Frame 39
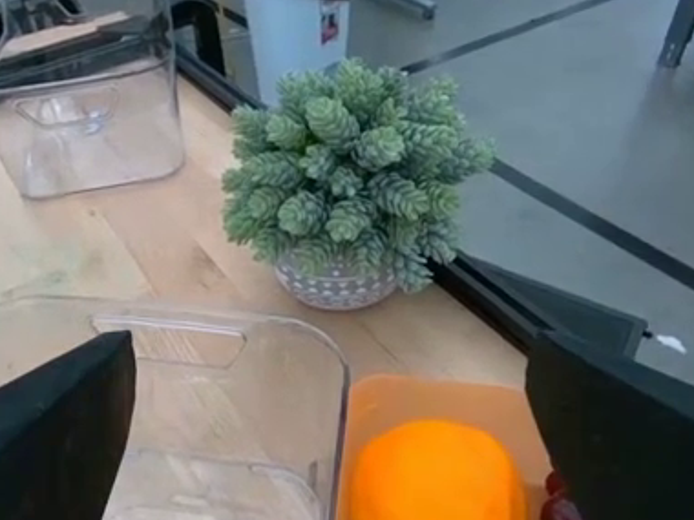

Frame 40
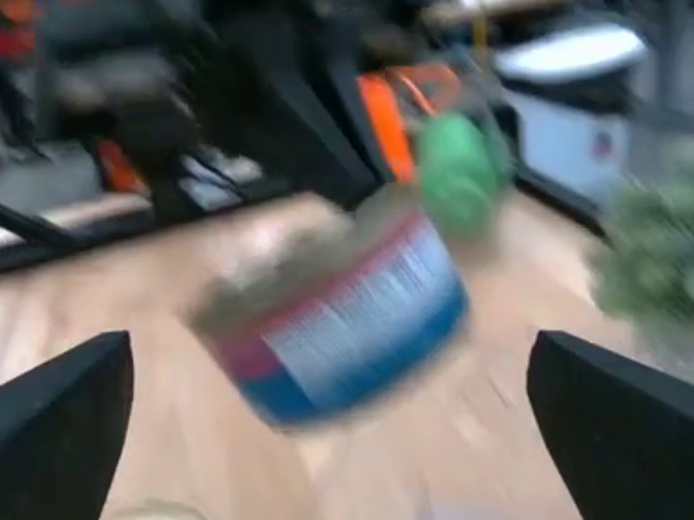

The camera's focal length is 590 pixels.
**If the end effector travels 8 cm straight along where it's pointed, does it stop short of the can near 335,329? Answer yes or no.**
no

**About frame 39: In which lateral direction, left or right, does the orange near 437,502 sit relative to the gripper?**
right

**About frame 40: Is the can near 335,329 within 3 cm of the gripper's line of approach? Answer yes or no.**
yes

